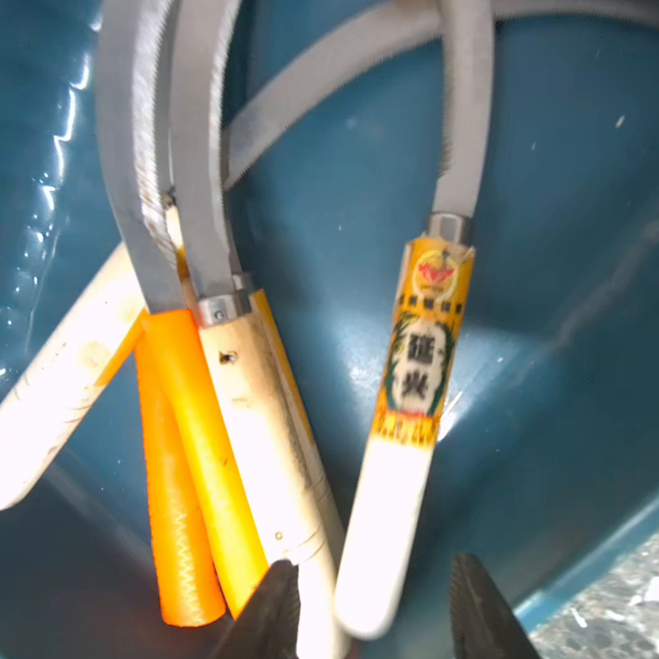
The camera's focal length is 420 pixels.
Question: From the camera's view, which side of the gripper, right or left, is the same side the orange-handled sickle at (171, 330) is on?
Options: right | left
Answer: left

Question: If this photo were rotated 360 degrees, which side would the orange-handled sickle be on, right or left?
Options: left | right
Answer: left

